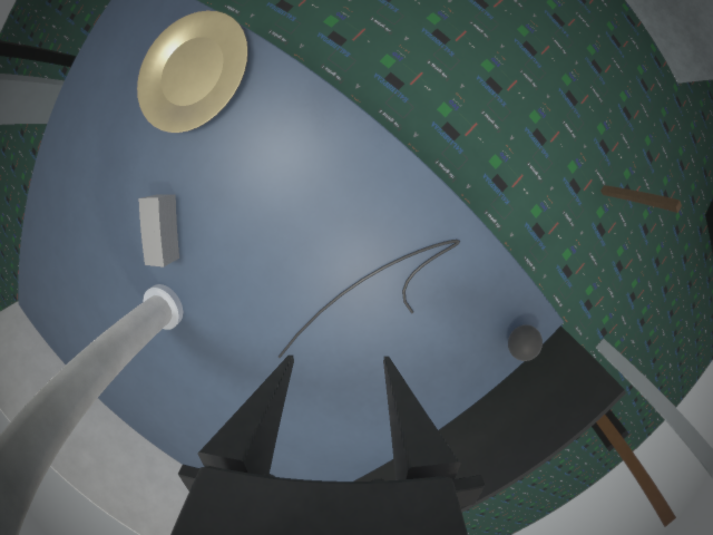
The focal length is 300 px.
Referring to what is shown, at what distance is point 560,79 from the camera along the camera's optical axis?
3.474 feet

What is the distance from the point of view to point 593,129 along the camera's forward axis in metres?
1.127

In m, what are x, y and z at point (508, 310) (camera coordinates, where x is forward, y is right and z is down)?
(0.488, 0.275, 0.078)

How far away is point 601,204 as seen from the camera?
4.118 feet

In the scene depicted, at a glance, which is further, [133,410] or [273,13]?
[273,13]

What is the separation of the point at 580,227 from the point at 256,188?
1.640 m

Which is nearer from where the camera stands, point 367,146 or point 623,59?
point 367,146

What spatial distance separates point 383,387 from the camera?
1.790 ft

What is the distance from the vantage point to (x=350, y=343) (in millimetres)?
514

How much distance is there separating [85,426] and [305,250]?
2.886ft

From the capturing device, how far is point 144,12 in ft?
1.032

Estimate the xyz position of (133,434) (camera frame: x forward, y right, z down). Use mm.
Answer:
(646, -700, 522)

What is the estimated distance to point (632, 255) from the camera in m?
1.339

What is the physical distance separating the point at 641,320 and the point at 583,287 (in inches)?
33.23

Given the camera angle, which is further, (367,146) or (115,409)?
(115,409)

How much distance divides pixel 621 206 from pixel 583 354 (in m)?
1.362

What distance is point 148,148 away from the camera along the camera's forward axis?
16.04 inches
